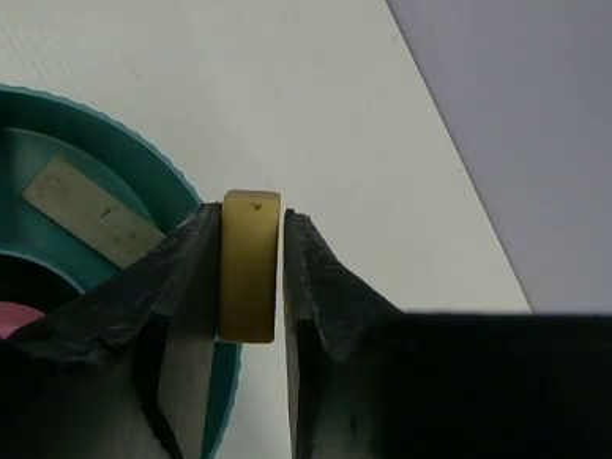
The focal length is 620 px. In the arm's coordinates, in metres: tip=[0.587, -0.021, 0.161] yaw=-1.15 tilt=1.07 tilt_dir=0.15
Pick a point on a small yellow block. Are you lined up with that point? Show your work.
Small yellow block: at (250, 284)
Going straight down, the gripper lands at: (249, 224)
Error right in the picture ~ -0.005 m
Error up in the picture ~ -0.013 m
Picture right, in the arm's axes = (cos(yaw), sin(yaw)) = (cos(-1.15), sin(-1.15)) = (0.408, -0.913)
Picture up, in the arm's axes = (-sin(yaw), cos(yaw)) = (0.913, 0.408)
Move = error right * picture right + error up * picture up = -0.005 * (0.408, -0.913) + (-0.013) * (0.913, 0.408) = (-0.014, -0.001) m
Target = tip + move = (0.587, -0.021) + (-0.014, -0.001) = (0.573, -0.022) m
Length of the move = sqrt((-0.014)**2 + (-0.001)**2) = 0.014 m
Lined up (within 0.02 m)? 0.014 < 0.02, so yes
